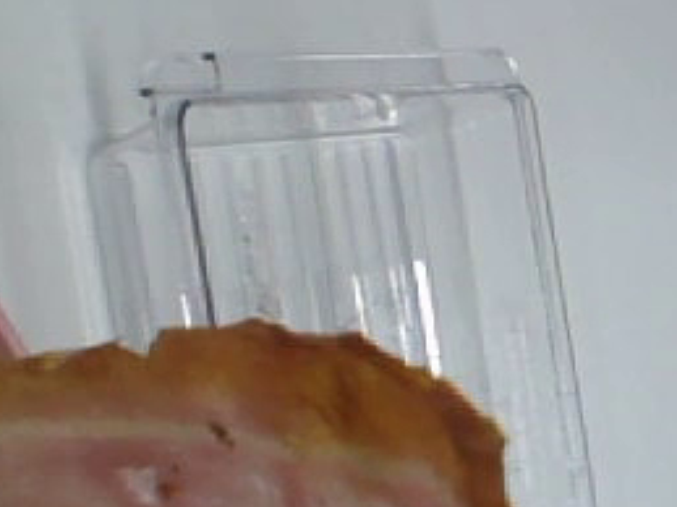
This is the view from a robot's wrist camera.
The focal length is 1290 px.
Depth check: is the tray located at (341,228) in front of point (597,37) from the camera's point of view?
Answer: Yes.
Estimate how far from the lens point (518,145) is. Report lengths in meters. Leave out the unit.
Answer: 0.404
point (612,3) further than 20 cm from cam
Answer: Yes.
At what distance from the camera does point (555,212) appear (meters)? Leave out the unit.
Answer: 0.479
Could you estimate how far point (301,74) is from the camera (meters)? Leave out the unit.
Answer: 0.403
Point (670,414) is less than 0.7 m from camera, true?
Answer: Yes.
